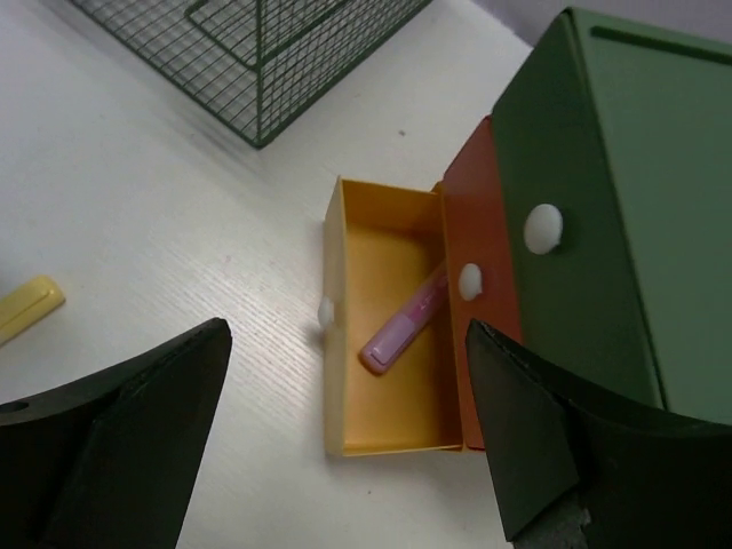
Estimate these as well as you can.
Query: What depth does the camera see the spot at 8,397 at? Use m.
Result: 0.278
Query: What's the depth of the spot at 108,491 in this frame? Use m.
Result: 0.081
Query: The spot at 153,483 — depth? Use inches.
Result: 3.9
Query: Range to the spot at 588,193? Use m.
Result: 0.172
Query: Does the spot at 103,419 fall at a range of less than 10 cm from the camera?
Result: yes
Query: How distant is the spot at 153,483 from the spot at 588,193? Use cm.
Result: 17.1
